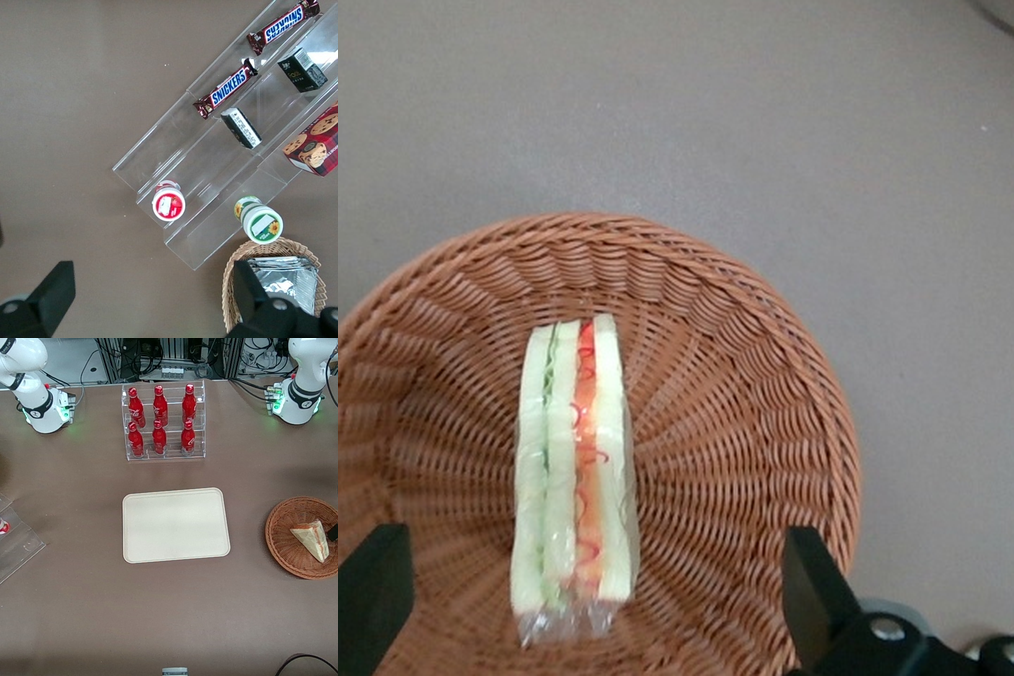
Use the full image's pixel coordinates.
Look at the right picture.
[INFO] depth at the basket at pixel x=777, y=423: 362 mm.
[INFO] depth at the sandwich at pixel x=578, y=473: 270 mm.
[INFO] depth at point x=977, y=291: 396 mm.
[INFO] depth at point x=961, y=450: 400 mm.
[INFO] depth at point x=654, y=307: 360 mm.
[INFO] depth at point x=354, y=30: 345 mm.
